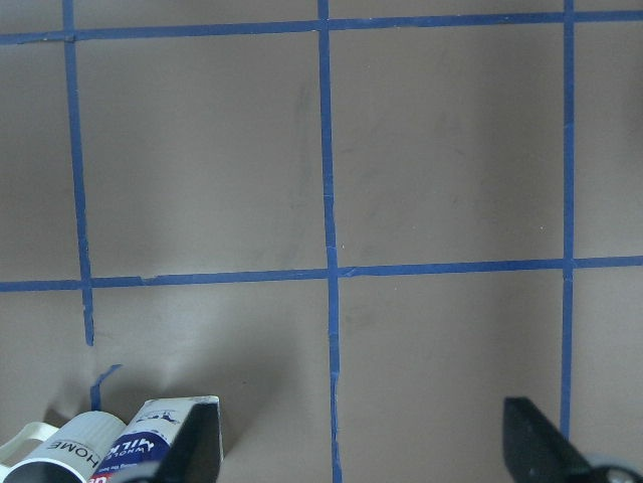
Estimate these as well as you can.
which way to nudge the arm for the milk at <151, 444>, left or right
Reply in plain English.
To grasp the milk at <151, 444>, the jaws have to slide left.
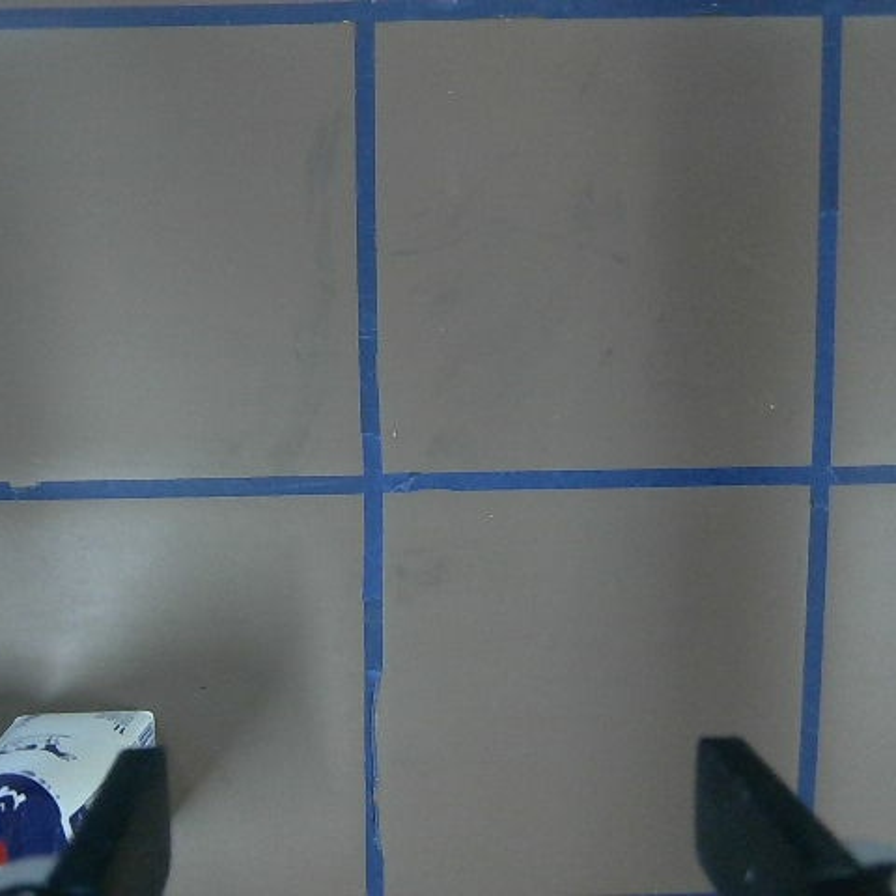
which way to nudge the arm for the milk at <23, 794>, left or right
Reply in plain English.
To grasp the milk at <23, 794>, the jaws have to slide left.
